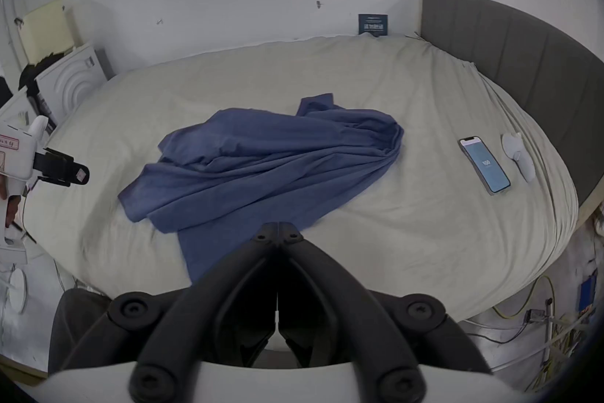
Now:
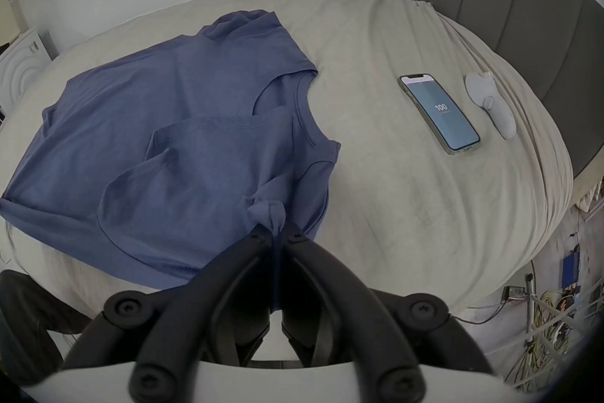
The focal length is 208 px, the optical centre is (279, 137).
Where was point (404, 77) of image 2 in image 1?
[462, 140]
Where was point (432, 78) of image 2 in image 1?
[480, 140]
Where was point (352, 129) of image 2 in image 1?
[436, 180]
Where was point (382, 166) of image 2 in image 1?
[454, 204]
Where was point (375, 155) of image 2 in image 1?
[450, 197]
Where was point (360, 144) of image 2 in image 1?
[441, 190]
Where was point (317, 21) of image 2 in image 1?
[394, 87]
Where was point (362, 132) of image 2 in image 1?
[441, 183]
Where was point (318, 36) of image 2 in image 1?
[399, 103]
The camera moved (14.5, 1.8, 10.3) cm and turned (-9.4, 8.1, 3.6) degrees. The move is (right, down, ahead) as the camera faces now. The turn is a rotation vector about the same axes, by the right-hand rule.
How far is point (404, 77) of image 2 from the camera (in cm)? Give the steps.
Same point in image 1: (462, 140)
Lens distortion: too large to triangulate
Estimated depth ≈ 26.9 cm
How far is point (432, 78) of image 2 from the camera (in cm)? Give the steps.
Same point in image 1: (480, 140)
Lens distortion: too large to triangulate
Estimated depth ≈ 26.5 cm
